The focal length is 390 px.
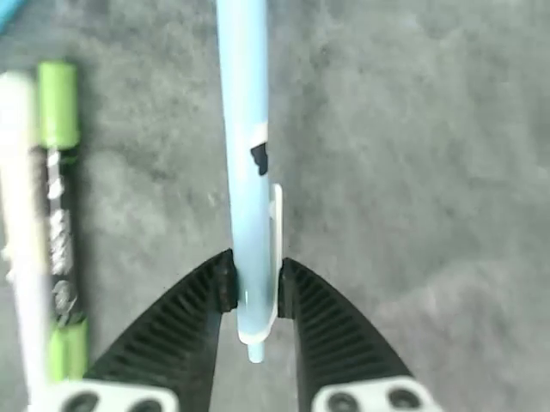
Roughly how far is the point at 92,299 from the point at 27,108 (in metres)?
0.078

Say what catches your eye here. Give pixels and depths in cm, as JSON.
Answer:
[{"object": "pale blue pen", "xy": [242, 129], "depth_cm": 10.1}]

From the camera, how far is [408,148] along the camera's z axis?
13.2 cm

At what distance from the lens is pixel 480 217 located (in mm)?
142

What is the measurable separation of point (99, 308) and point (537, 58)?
183 mm

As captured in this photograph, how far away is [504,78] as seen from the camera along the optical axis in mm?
123

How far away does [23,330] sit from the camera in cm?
15.2

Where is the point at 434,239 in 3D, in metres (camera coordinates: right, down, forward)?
(0.057, 0.012, 0.146)

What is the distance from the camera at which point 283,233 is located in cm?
14.5

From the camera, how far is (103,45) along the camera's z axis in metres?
0.120

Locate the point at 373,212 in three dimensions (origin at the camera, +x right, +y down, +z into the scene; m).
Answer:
(0.033, 0.002, 0.142)

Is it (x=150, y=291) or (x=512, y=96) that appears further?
(x=150, y=291)

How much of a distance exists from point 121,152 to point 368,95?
85mm

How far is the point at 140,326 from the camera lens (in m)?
0.095

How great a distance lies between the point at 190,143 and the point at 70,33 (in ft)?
0.157

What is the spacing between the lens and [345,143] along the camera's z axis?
13.2cm
